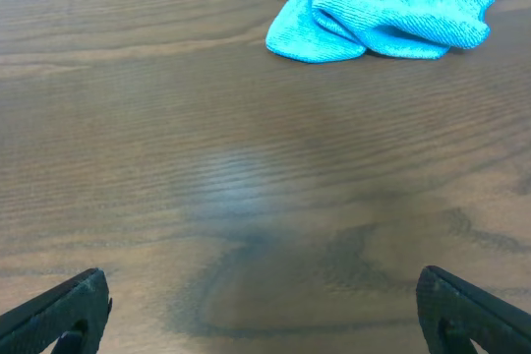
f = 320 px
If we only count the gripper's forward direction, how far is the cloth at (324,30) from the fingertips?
20.7 cm
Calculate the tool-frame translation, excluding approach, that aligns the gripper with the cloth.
Right by 5.2 cm; up by 7.1 cm
